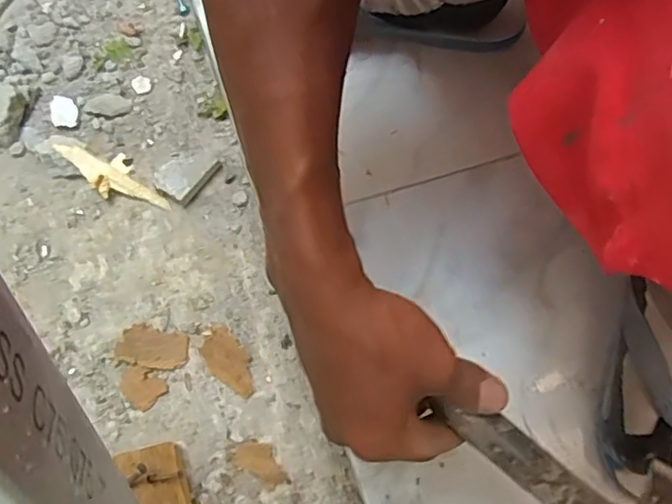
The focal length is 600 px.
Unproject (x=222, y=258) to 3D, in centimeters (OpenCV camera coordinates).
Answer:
(-8.7, 0.5, 45.4)

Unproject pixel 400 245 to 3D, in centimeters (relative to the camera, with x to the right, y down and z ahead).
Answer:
(4.9, -0.5, 45.8)

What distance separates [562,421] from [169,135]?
0.368m

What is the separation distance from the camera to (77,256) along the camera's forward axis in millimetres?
439

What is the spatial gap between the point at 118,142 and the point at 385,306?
300 millimetres

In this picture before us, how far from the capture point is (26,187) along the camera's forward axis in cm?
45.1

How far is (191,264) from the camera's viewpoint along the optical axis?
17.60 inches

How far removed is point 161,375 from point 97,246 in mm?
111

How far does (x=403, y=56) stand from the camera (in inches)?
19.85

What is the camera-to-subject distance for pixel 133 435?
405 mm

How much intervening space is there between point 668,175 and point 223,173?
349mm

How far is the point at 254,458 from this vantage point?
0.413 metres

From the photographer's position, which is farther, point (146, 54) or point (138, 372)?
point (146, 54)

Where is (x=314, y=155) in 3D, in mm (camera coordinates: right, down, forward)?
(-9, -41, 256)

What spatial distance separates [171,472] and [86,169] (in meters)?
0.233

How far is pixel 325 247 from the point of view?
0.861 ft

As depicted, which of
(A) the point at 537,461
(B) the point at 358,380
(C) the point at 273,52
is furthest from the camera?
(A) the point at 537,461

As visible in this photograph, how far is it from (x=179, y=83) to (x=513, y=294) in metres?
0.317

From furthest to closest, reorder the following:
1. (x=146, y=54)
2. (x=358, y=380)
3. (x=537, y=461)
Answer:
(x=146, y=54) > (x=537, y=461) > (x=358, y=380)

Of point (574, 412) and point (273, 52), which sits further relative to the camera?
point (574, 412)

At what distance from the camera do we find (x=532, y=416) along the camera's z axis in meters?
0.434

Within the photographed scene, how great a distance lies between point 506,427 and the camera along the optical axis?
320mm
